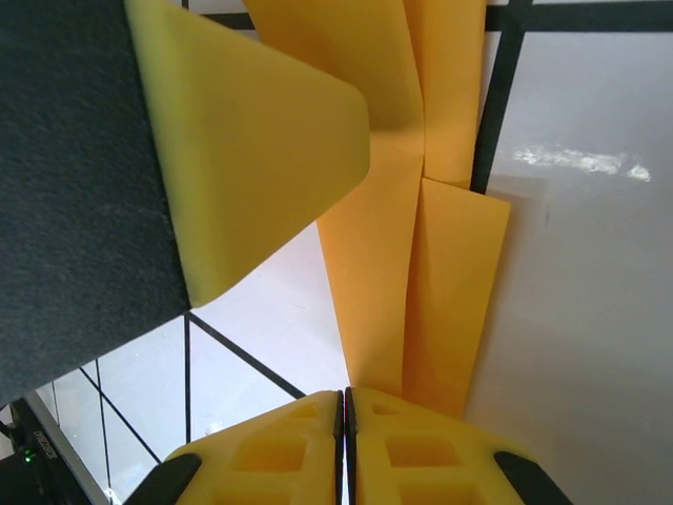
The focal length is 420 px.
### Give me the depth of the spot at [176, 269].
4.9 cm

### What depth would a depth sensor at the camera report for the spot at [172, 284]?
5.0 cm

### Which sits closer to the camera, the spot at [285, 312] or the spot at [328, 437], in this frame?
the spot at [328, 437]

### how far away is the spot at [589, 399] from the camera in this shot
7.2 cm

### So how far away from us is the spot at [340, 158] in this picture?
6.6 cm

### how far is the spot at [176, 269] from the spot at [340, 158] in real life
3.1 cm

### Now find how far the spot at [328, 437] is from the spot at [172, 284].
3.7 cm

